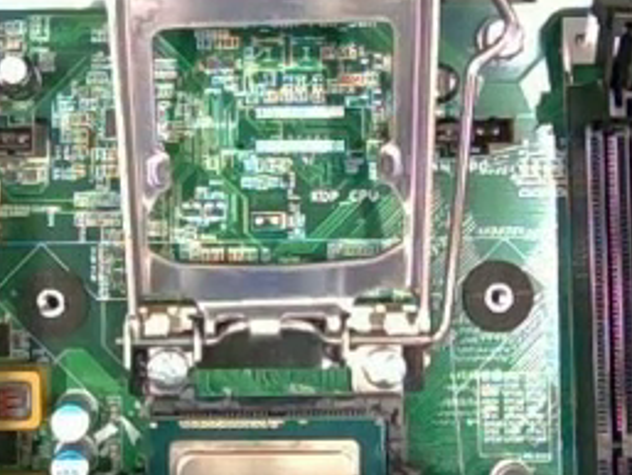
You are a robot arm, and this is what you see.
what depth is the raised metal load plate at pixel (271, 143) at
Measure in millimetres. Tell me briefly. Close to 166 millimeters.
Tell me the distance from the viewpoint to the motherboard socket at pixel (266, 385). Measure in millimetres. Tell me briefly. 164 millimeters from the camera.
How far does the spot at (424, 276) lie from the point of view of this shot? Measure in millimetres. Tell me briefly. It's about 160 millimeters away.
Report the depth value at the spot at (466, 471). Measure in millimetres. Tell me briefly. It's about 173 millimeters away.
